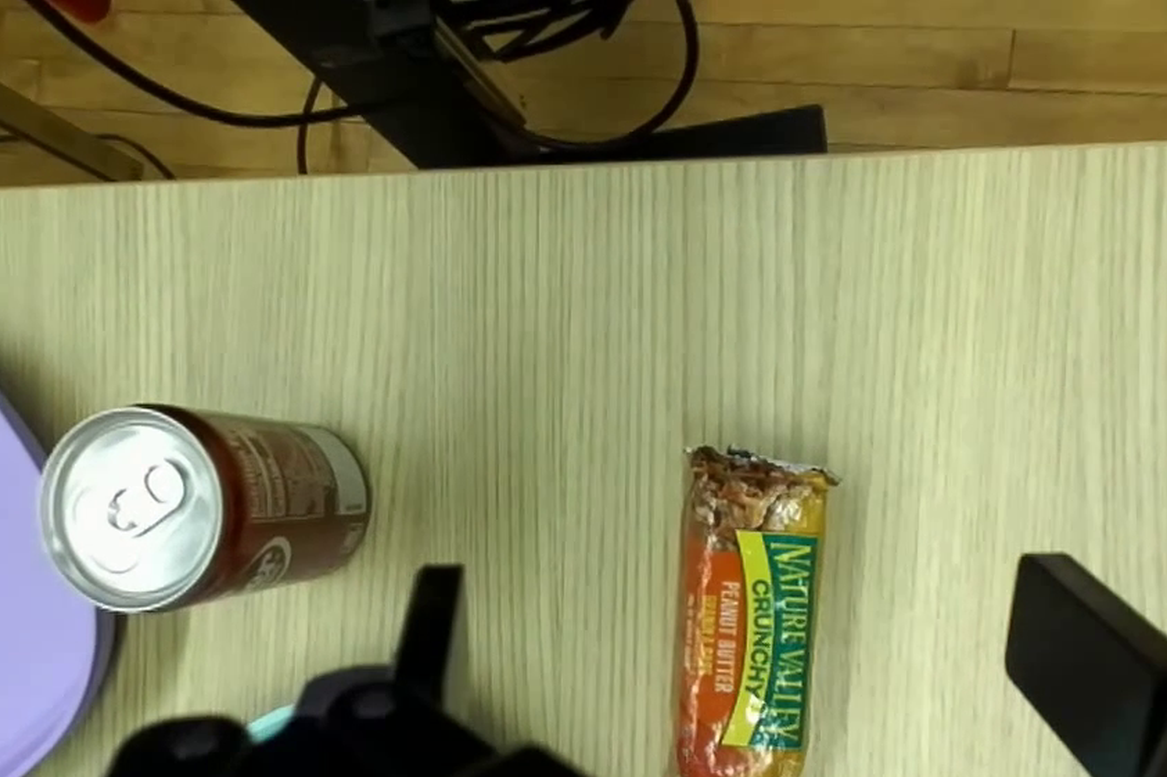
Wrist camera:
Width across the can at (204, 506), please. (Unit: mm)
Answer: Roughly 50 mm.
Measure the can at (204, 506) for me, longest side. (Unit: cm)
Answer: Roughly 10.5 cm.
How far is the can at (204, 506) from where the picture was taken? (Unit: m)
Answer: Around 0.264 m.
